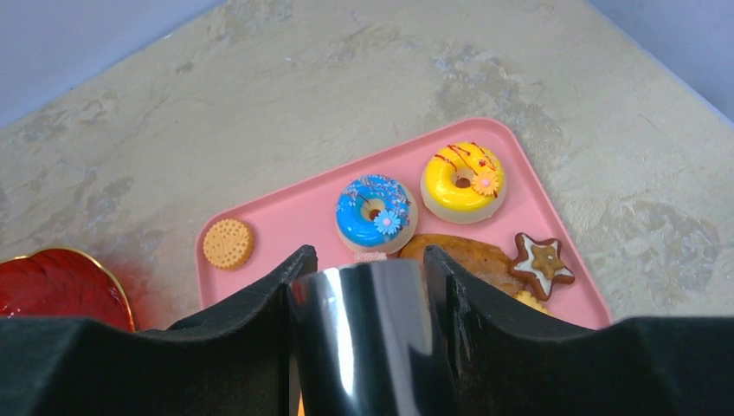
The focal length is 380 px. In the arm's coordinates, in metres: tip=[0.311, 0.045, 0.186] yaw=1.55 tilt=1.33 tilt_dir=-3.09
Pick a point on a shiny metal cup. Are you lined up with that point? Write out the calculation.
Shiny metal cup: pixel (370, 348)
Spot straight below the gripper: (425, 318)
Offset right in the picture: about 0.013 m (measured parallel to the ground, though from here the point appears left of the landing spot)
Offset up in the picture: about -0.040 m
Picture right, in the arm's axes = (cos(yaw), sin(yaw)) = (cos(1.55), sin(1.55)) = (0.021, 1.000)
Picture up, in the arm's axes = (-sin(yaw), cos(yaw)) = (-1.000, 0.021)
Move = offset right * picture right + offset up * picture up = 0.013 * (0.021, 1.000) + (-0.040) * (-1.000, 0.021) = (0.040, 0.012) m
New position = tip + move = (0.311, 0.045) + (0.040, 0.012) = (0.351, 0.057) m
Distance to move = sqrt(0.040^2 + 0.012^2) = 0.042 m
Lined up (within 0.02 m)? 0.042 >= 0.02, so no
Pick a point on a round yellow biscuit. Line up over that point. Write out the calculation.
Round yellow biscuit: pixel (228, 244)
Spot straight below the gripper: (425, 318)
Offset right in the picture: about -0.173 m
Offset up in the picture: about 0.067 m
Picture right, in the arm's axes = (cos(yaw), sin(yaw)) = (cos(1.55), sin(1.55)) = (0.021, 1.000)
Picture up, in the arm's axes = (-sin(yaw), cos(yaw)) = (-1.000, 0.021)
Move = offset right * picture right + offset up * picture up = -0.173 * (0.021, 1.000) + 0.067 * (-1.000, 0.021) = (-0.071, -0.172) m
New position = tip + move = (0.311, 0.045) + (-0.071, -0.172) = (0.240, -0.127) m
Distance to move = sqrt((-0.071)^2 + (-0.172)^2) = 0.186 m
Lined up before the move (within 0.02 m)? 0.186 >= 0.02, so no
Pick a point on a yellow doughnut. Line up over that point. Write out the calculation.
Yellow doughnut: pixel (462, 179)
Spot straight below the gripper: (425, 318)
Offset right in the picture: about 0.039 m
Offset up in the picture: about 0.103 m
Picture right, in the arm's axes = (cos(yaw), sin(yaw)) = (cos(1.55), sin(1.55)) = (0.021, 1.000)
Picture up, in the arm's axes = (-sin(yaw), cos(yaw)) = (-1.000, 0.021)
Move = offset right * picture right + offset up * picture up = 0.039 * (0.021, 1.000) + 0.103 * (-1.000, 0.021) = (-0.102, 0.041) m
New position = tip + move = (0.311, 0.045) + (-0.102, 0.041) = (0.209, 0.086) m
Distance to move = sqrt((-0.102)^2 + 0.041^2) = 0.110 m
Lined up before the move (within 0.02 m)? 0.110 >= 0.02, so no
